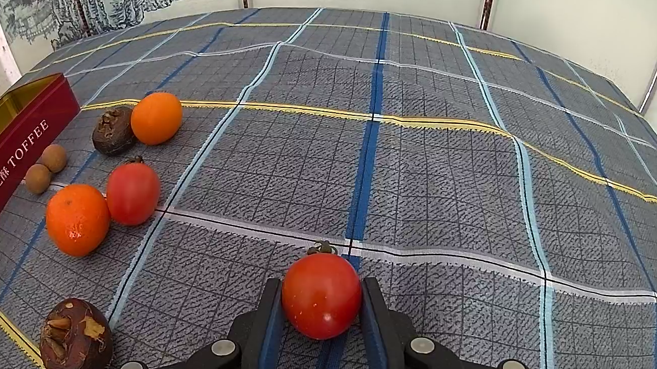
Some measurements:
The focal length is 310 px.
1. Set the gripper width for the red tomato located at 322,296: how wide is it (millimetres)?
30 millimetres
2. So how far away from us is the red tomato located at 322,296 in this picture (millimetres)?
99 millimetres
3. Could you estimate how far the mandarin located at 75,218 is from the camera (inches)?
4.8 inches
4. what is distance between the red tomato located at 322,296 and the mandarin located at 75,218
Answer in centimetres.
13.0 centimetres
